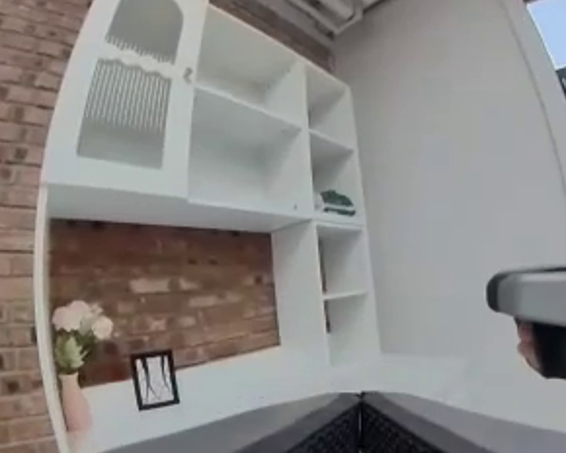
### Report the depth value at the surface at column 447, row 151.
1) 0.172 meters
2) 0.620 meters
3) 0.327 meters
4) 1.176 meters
4) 1.176 meters

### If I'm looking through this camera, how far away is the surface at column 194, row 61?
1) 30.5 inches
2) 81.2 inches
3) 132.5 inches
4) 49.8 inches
1) 30.5 inches

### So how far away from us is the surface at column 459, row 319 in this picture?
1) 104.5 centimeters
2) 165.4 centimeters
1) 104.5 centimeters

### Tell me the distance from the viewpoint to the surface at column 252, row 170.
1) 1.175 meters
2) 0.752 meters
1) 1.175 meters

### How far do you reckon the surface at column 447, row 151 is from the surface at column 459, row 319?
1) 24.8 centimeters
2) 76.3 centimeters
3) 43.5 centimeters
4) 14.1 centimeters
2) 76.3 centimeters

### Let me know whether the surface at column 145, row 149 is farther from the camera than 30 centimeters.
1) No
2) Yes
2) Yes

